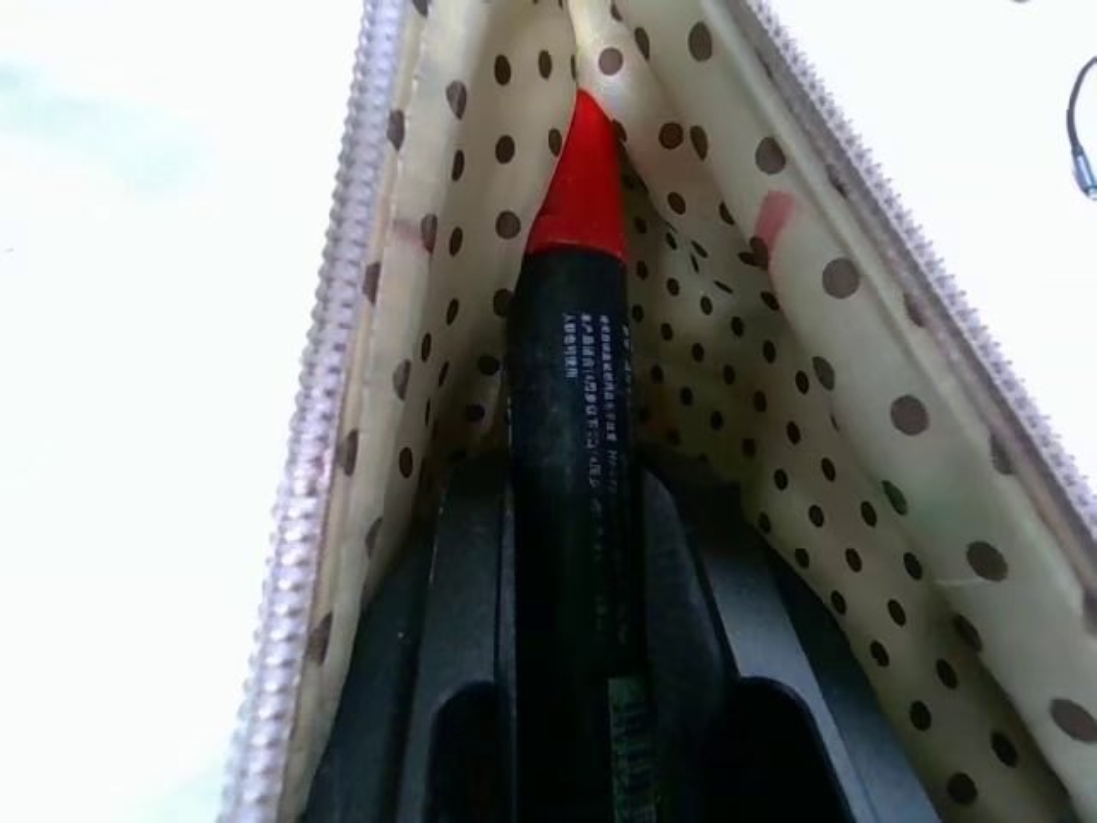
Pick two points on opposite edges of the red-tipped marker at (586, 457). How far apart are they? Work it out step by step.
Physical size ≈ 1.5 cm
Edges: (512, 458), (635, 457)
Size in the image = √((635 − 512)² + (458 − 457)²) = 123 px
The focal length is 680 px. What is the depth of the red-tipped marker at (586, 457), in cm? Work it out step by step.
Distance = focal length × physical size / size in the image = 680 × 1.5 / 123 = 8.3 cm
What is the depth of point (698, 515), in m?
0.072
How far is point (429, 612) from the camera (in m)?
0.061
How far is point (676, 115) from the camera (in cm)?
9.4
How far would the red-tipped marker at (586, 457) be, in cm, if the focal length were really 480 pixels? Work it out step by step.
Distance = focal length × physical size / size in the image = 480 × 1.5 / 123 = 5.9 cm
